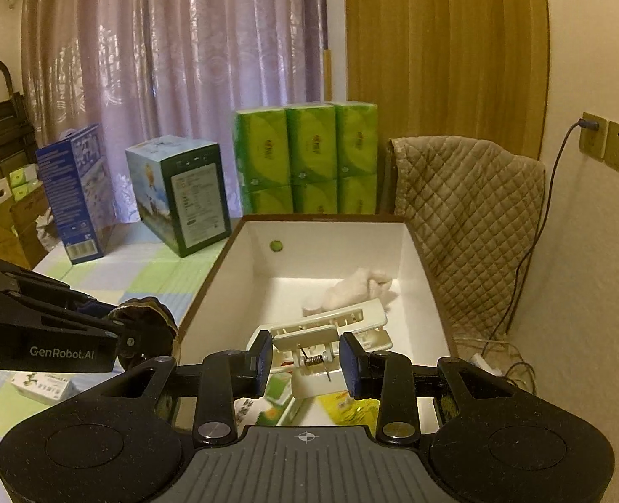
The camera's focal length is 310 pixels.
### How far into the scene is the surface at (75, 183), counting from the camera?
507 millimeters.

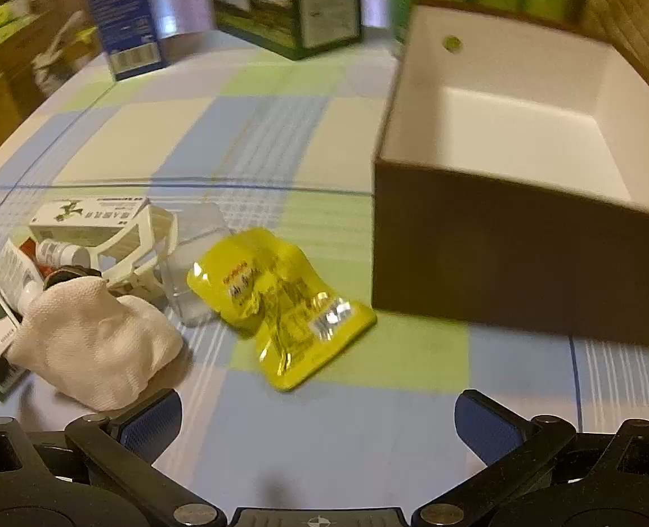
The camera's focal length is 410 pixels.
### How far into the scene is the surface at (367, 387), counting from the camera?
241 millimeters.

